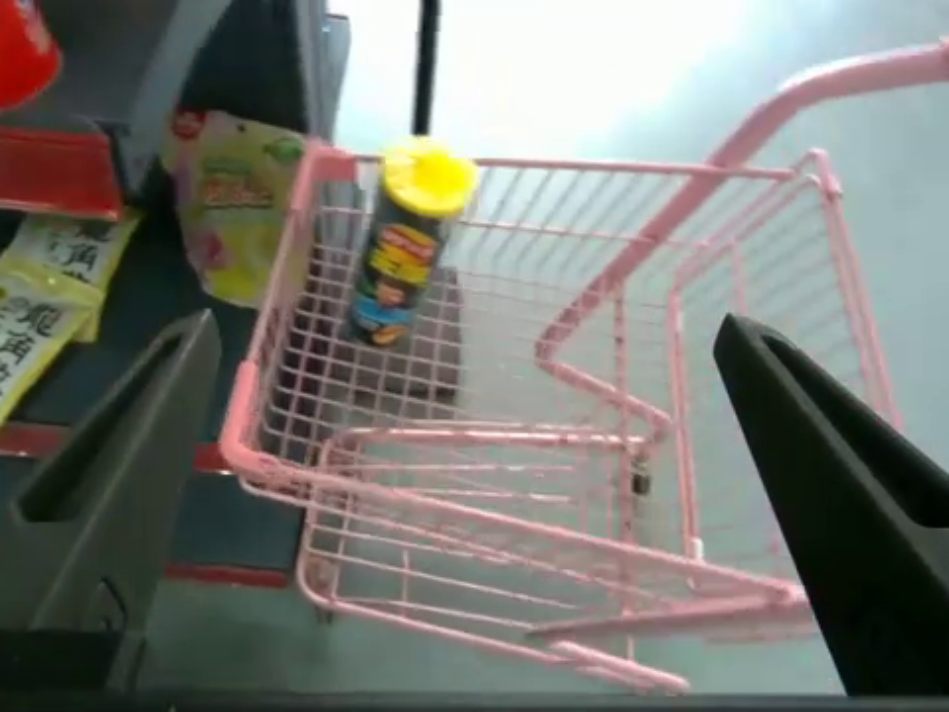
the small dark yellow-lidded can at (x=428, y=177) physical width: 5.7 cm.
